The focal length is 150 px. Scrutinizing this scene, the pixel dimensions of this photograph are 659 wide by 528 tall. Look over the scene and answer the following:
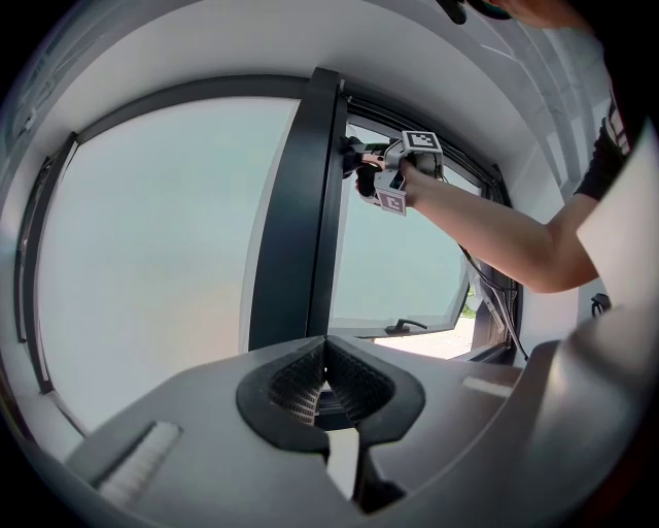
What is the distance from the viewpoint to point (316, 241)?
23.1cm

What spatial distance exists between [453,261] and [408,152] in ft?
2.120

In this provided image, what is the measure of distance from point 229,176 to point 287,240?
0.323 metres

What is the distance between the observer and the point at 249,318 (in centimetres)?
18.7

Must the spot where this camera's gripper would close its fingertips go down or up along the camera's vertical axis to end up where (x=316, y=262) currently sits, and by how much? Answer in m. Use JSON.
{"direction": "up", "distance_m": 0.053}

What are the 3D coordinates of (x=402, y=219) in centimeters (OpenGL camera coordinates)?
(27.6, 16.2, -54.0)

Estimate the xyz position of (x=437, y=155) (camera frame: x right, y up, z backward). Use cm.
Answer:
(18.5, 18.3, -20.2)

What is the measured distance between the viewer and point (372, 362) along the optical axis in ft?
0.232

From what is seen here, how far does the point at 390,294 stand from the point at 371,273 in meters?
0.129

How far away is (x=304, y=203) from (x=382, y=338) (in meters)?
0.629

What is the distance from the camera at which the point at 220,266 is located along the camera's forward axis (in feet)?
1.141

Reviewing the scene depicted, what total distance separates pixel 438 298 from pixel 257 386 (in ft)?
2.699

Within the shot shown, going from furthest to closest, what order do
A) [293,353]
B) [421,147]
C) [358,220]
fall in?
[358,220] → [421,147] → [293,353]

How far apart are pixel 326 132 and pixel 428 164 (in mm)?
200

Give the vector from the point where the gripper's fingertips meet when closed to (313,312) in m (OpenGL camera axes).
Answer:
(-0.030, -0.022, -0.114)

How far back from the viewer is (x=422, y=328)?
634mm

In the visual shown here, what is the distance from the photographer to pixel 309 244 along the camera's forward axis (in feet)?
0.712

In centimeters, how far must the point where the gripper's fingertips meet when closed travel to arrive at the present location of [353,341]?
1.7

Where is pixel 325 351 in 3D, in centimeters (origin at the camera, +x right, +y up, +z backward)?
(-0.2, -6.2, -10.0)

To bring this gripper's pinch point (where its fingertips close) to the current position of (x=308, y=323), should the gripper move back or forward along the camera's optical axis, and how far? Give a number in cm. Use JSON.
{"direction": "forward", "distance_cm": 10.9}

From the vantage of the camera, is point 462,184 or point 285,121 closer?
point 285,121

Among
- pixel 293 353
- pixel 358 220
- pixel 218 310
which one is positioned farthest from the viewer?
pixel 358 220

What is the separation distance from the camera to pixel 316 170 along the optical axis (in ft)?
0.763

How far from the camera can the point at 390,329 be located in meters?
0.606

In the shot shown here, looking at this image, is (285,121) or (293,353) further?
(285,121)

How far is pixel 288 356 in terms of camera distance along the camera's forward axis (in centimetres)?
7.7

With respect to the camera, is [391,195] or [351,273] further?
[351,273]
